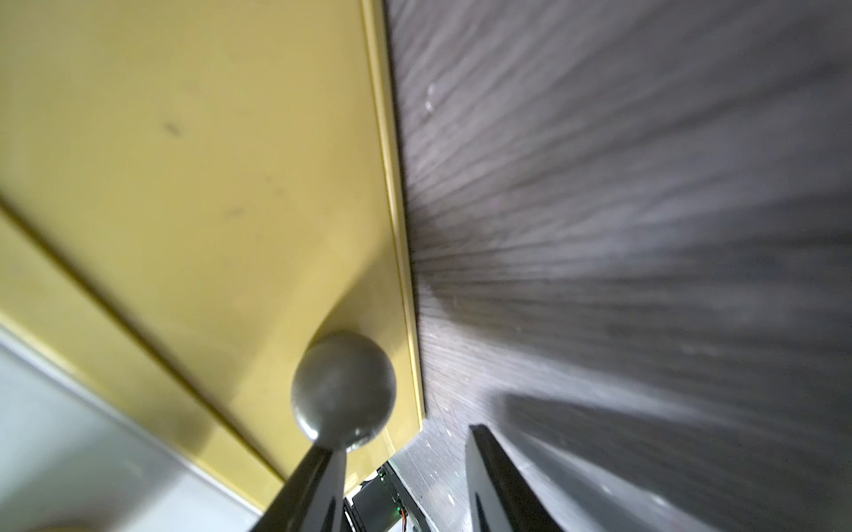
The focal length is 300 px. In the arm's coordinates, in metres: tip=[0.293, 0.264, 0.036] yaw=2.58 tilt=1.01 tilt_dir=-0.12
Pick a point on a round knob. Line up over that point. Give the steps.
Round knob: pixel (343, 395)
Where the gripper would land: (466, 396)
Gap right in the picture ~ -0.013 m
Gap up in the picture ~ 0.026 m
Picture right, in the arm's axes = (cos(yaw), sin(yaw)) = (cos(2.58), sin(2.58)) = (-0.846, 0.533)
Picture up, in the arm's axes = (-sin(yaw), cos(yaw)) = (-0.533, -0.846)
Move = gap right * picture right + gap up * picture up = -0.013 * (-0.846, 0.533) + 0.026 * (-0.533, -0.846) = (-0.003, -0.029) m
Target = tip + move = (0.293, 0.264) + (-0.003, -0.029) = (0.290, 0.235) m
Length of the move = sqrt((-0.003)**2 + (-0.029)**2) = 0.029 m
Already lined up (within 0.02 m)? 0.029 >= 0.02, so no
